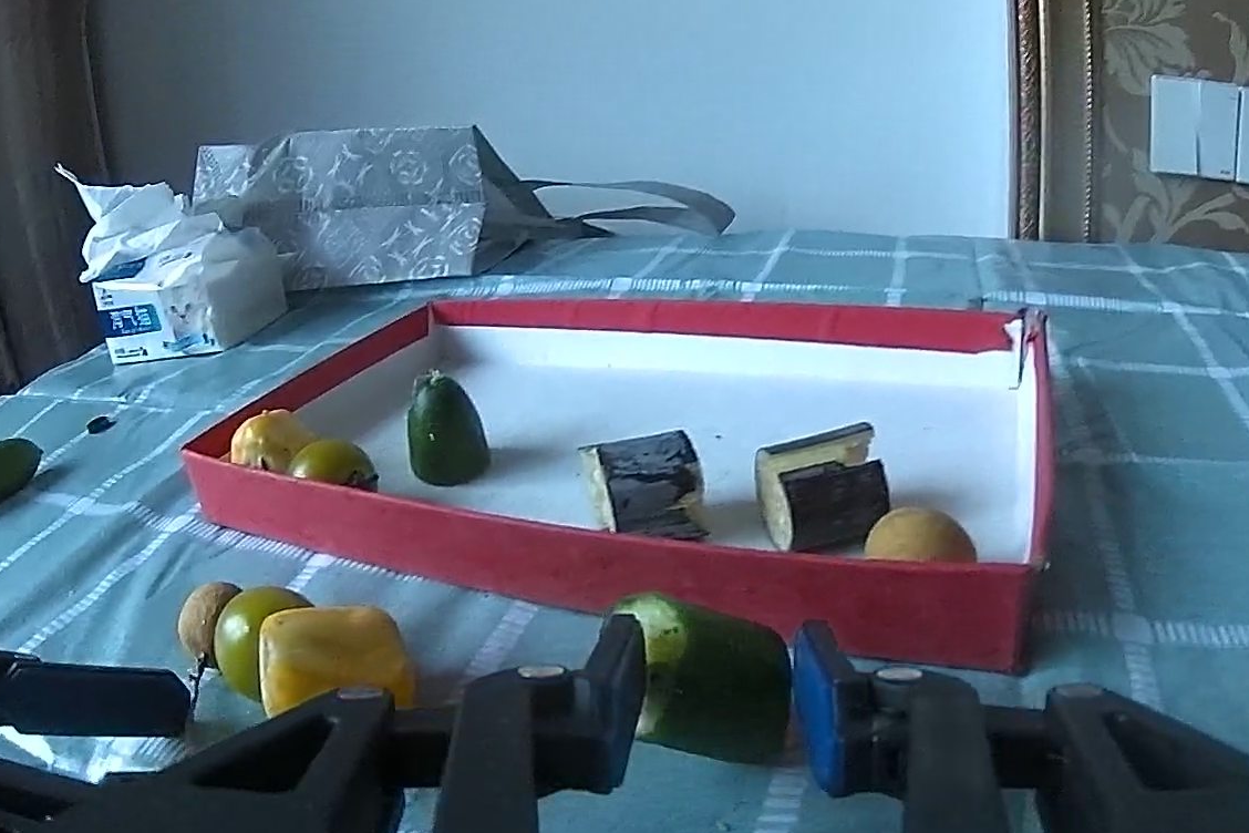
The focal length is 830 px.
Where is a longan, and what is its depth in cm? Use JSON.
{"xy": [918, 535], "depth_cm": 21.8}
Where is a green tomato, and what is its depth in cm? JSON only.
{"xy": [246, 637], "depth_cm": 19.3}
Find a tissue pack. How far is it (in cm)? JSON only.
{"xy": [185, 289], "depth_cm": 48.5}
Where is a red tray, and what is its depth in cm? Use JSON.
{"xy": [573, 563], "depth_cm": 22.6}
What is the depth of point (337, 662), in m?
0.18
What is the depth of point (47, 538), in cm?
28.9
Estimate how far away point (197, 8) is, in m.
0.85
